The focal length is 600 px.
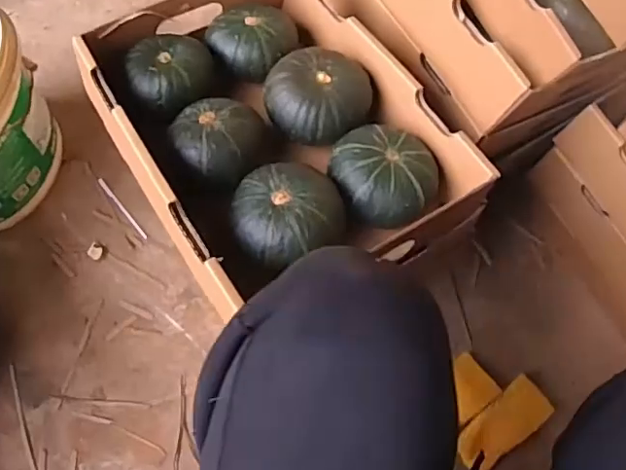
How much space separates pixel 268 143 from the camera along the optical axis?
0.55m

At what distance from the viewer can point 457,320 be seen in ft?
2.53

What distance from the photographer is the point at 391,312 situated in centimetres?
30.9

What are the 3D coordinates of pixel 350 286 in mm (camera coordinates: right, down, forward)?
(19, 26, 304)

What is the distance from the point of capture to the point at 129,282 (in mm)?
780

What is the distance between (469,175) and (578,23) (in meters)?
0.19

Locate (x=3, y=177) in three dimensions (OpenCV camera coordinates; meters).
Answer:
(-0.392, -0.079, 0.685)

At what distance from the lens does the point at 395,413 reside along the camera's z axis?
309 mm

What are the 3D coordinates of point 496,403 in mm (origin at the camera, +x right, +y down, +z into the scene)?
(232, 212, 713)

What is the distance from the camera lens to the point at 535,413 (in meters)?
0.71

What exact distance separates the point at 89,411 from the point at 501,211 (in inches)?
24.21

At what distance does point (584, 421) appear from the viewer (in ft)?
1.44

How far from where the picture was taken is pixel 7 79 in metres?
0.61

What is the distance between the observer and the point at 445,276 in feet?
2.57
